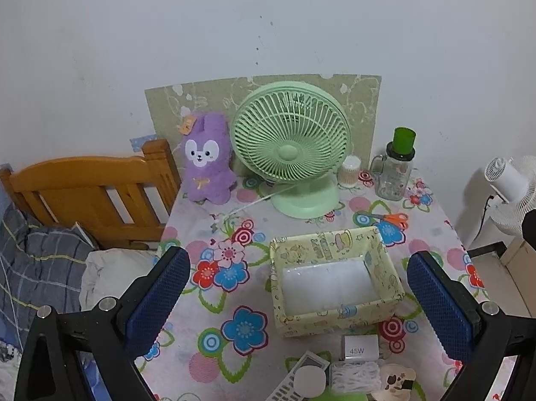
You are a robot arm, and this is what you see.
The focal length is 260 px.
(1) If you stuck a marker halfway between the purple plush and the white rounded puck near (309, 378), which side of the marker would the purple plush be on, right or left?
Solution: left
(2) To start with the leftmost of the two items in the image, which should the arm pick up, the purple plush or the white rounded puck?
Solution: the purple plush
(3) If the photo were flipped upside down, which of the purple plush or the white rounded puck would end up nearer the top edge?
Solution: the white rounded puck
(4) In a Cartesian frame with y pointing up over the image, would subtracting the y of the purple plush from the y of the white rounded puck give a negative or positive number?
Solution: negative
